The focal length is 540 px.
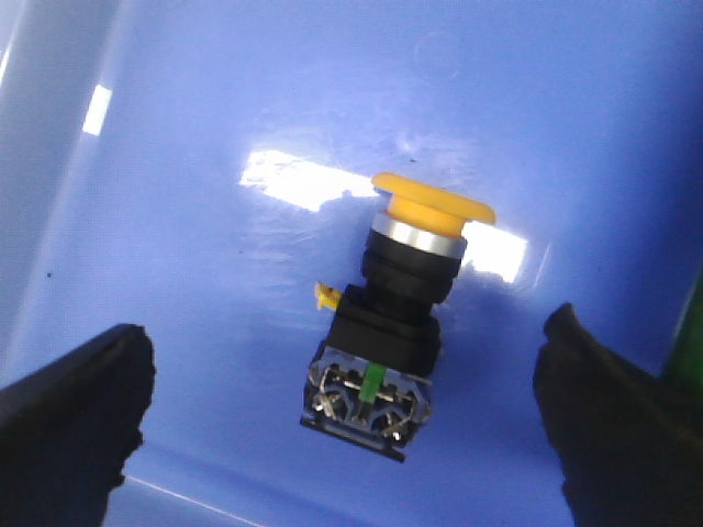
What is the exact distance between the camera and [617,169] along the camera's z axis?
0.573 feet

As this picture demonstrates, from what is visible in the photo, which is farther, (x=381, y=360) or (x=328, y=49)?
(x=328, y=49)

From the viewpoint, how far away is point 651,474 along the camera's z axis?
0.076 m

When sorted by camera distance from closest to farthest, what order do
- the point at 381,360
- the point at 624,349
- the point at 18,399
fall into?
the point at 18,399 < the point at 381,360 < the point at 624,349

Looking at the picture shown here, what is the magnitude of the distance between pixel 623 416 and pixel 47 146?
18.3cm

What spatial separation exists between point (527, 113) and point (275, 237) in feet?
0.306

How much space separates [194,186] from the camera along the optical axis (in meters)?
0.185

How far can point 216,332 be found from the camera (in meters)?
0.186

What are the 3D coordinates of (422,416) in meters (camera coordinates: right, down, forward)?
(0.020, 0.051, 0.154)

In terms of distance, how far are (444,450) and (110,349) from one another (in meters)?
0.126

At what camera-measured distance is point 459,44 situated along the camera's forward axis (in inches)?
7.02

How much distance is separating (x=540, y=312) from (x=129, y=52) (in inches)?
6.45

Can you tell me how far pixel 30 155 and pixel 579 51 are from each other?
181 mm

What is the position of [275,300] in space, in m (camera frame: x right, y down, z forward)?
(-0.026, 0.021, 0.184)

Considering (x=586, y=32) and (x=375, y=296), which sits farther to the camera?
(x=586, y=32)

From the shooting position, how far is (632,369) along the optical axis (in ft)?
0.291

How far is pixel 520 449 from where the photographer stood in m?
0.180

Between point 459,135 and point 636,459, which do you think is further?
point 459,135

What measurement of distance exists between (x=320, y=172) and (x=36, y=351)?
0.118 m

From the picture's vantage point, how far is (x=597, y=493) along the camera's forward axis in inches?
3.44

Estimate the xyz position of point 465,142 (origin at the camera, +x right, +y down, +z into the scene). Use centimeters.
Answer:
(3.7, -3.2, 17.9)

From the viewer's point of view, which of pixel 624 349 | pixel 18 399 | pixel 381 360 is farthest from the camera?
pixel 624 349

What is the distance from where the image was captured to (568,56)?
0.577ft
